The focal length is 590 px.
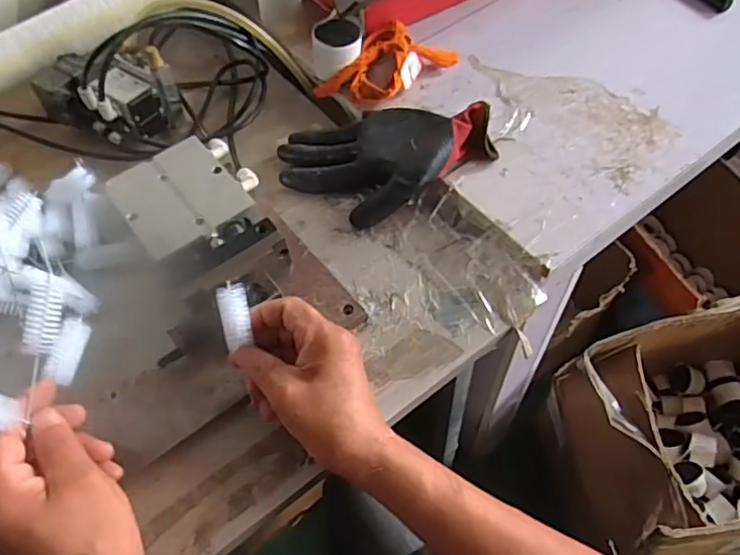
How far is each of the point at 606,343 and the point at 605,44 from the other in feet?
1.333

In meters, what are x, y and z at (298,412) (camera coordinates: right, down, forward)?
(-0.046, 0.089, 0.380)

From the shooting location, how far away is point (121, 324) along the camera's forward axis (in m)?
0.507

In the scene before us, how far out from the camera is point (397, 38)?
645mm

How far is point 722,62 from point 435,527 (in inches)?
23.37

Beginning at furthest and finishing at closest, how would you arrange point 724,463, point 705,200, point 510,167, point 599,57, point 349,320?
point 705,200 > point 724,463 > point 599,57 > point 510,167 > point 349,320

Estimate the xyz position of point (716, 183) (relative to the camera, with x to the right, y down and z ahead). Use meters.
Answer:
(0.693, -0.186, 1.169)

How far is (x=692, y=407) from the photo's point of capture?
1.043 meters

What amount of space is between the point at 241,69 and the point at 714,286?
3.543 feet

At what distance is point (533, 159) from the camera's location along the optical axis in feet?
1.856

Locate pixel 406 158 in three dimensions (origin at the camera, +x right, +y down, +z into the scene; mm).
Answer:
(35, -111, 556)

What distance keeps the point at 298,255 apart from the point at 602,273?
0.755 m

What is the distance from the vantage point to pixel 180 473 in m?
0.439

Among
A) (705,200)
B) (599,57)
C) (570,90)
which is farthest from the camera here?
(705,200)

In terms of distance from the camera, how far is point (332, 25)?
62.8 cm

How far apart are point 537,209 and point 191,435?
353 millimetres

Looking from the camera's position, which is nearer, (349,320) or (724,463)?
(349,320)

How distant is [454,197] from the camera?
0.546m

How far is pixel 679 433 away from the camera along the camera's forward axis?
0.974m

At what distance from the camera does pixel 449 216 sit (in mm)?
541

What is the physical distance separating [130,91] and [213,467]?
38.0 cm

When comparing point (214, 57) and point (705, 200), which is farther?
point (705, 200)
